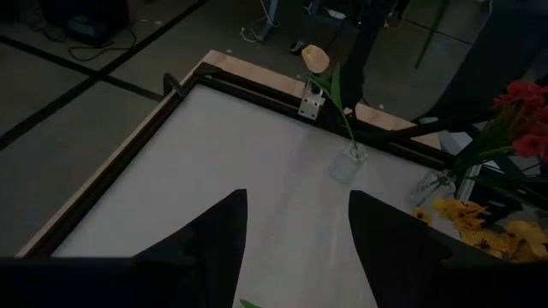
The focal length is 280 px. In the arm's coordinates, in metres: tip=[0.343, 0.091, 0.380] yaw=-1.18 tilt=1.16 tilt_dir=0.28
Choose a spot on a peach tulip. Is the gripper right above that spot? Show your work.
Peach tulip: at (315, 58)
Where the gripper would land: below the image
Error right in the image: about 0.066 m
Error up in the image: about 0.321 m
Image right, in the arm's axes = (cos(yaw), sin(yaw)) = (cos(-1.18), sin(-1.18)) = (0.381, -0.925)
Image up, in the arm's axes = (-sin(yaw), cos(yaw)) = (0.925, 0.381)
Move = error right * image right + error up * image up = 0.066 * (0.381, -0.925) + 0.321 * (0.925, 0.381) = (0.322, 0.061) m
Goal = tip + move = (0.343, 0.091) + (0.322, 0.061) = (0.665, 0.152) m
Distance to move = sqrt(0.322^2 + 0.061^2) = 0.328 m
Lined up (within 0.02 m)? 0.328 >= 0.02, so no
